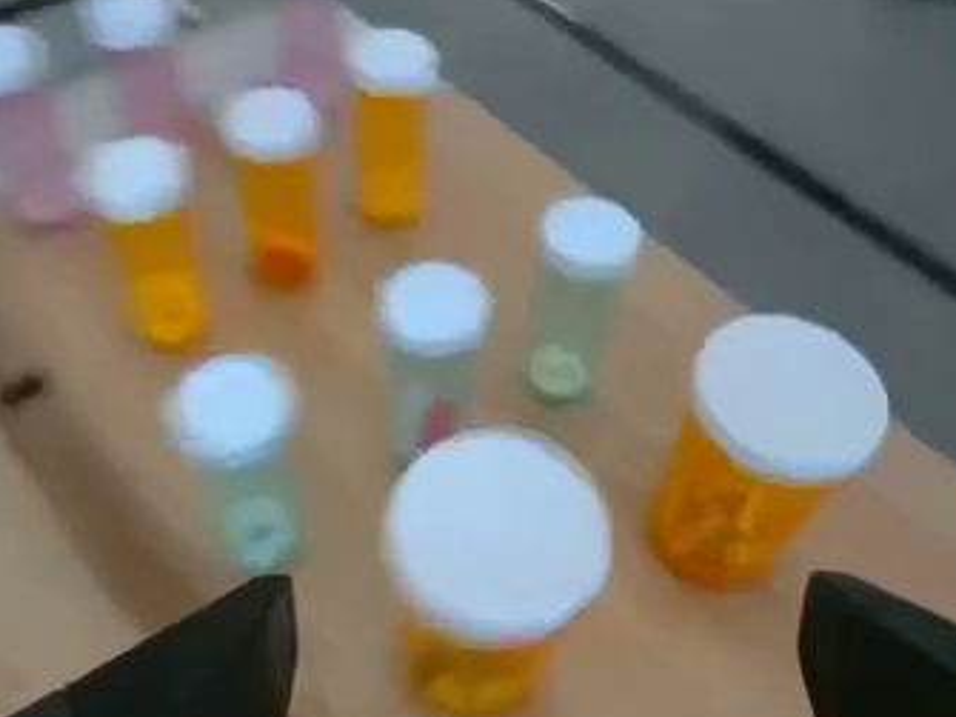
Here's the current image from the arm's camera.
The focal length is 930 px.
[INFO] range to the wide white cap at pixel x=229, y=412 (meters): 0.203
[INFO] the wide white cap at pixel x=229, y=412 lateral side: left
